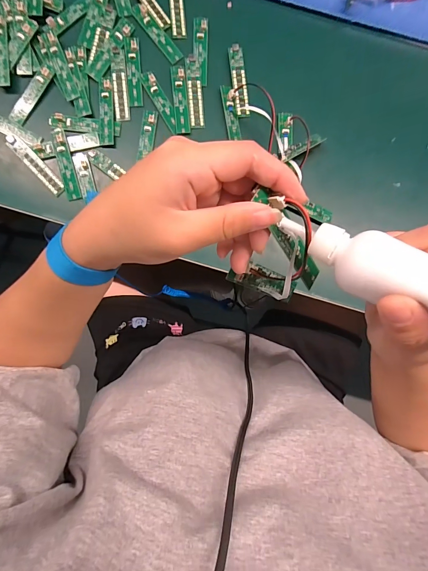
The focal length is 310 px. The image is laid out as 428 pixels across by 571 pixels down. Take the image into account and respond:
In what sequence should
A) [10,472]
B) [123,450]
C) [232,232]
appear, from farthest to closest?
[123,450], [10,472], [232,232]

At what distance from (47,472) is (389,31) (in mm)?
582

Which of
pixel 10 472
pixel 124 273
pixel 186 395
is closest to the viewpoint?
pixel 10 472

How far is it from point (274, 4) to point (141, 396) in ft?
1.583

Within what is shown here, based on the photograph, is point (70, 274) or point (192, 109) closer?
point (70, 274)

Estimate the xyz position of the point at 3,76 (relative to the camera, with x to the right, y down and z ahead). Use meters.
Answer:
(-0.253, -0.252, 0.370)

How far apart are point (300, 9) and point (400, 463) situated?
1.677 ft

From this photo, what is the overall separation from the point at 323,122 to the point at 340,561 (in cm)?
45.4

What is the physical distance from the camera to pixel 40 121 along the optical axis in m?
0.375

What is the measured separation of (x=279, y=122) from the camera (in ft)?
1.254

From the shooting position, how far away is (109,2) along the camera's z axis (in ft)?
1.235

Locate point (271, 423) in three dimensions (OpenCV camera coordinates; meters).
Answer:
(0.050, 0.121, 0.271)

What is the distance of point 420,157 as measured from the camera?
0.391m

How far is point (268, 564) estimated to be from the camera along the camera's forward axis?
184mm

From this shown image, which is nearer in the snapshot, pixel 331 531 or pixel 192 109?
pixel 331 531

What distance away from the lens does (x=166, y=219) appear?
0.511 feet

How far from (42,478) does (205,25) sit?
49.0cm

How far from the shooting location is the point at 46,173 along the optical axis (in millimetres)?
373

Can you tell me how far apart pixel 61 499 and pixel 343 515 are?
191 millimetres

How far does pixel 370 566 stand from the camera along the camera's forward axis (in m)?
0.189

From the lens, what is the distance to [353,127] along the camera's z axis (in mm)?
408

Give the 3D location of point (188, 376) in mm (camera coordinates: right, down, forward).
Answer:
(-25, 86, 293)

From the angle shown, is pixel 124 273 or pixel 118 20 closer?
pixel 118 20
